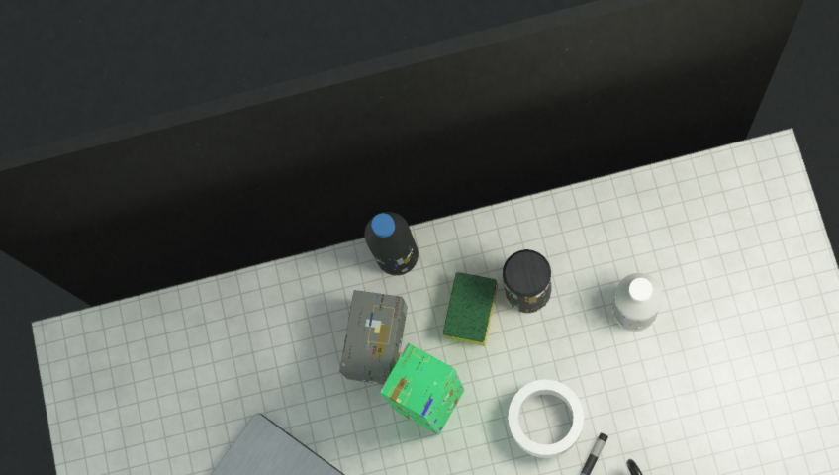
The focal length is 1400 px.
Q: which one is more distant the bottle at 637,302 or the spot at 330,231
Reply in plain English.
A: My answer is the spot at 330,231.
Q: How far is the box at 422,389 away from the sponge at 470,309? Reply in plain English.
A: Straight line: 0.7 ft.
Q: Find the depth of the sponge at 470,309. Reply in plain English.
A: 6.5 ft, roughly.
